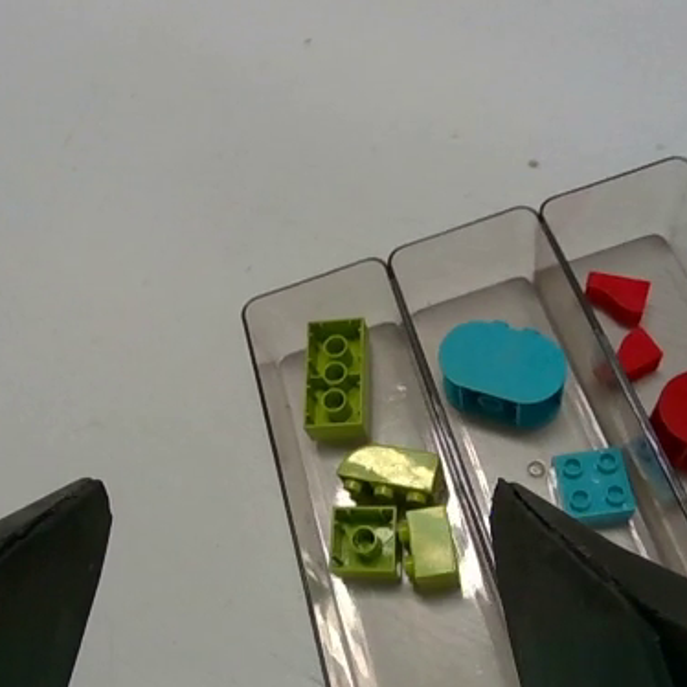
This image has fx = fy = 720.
**Question:** The tray at column 425, row 686: how far in front of the fingers, along the direction the hand points?
**Answer:** 1.3 inches

**Question:** Tell me which way, left or right, the TCP should go for the tray at column 425, row 686.
**Answer:** Right

